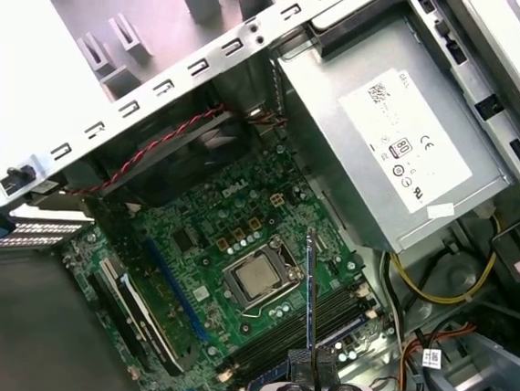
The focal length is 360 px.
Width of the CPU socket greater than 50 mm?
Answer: Yes
